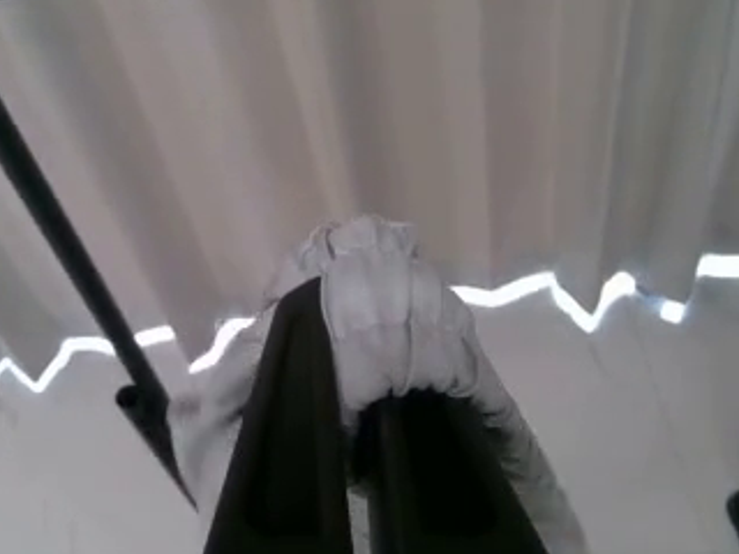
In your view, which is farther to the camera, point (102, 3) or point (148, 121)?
point (148, 121)

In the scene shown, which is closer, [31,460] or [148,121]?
[148,121]

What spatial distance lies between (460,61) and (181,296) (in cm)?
69.7

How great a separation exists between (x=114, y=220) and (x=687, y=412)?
1.084m

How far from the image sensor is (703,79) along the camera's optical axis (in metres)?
1.193

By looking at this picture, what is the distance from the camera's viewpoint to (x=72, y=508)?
1.385 m

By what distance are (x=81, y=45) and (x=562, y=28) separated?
0.717 metres

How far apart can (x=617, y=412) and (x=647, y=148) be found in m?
0.468

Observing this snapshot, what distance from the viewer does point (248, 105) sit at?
1.218 m

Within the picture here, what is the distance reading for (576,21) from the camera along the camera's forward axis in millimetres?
1151

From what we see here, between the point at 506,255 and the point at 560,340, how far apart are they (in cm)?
19.8

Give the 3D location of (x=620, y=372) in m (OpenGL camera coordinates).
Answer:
(0.464, -0.182, -1.460)

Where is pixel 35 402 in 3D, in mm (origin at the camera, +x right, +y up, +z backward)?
(-735, -277, -1563)

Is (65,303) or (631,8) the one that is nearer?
(631,8)

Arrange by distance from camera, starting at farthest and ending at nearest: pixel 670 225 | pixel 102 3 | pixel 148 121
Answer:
pixel 670 225 > pixel 148 121 > pixel 102 3

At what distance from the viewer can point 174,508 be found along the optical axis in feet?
4.472

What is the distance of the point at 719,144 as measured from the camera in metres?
1.253

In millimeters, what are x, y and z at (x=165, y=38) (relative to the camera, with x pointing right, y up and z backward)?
(-309, 360, -1118)

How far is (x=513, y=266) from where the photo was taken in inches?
61.15

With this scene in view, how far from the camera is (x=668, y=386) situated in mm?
1432

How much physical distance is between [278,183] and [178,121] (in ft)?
0.683

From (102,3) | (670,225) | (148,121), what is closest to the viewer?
(102,3)

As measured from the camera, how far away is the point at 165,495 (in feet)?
4.532
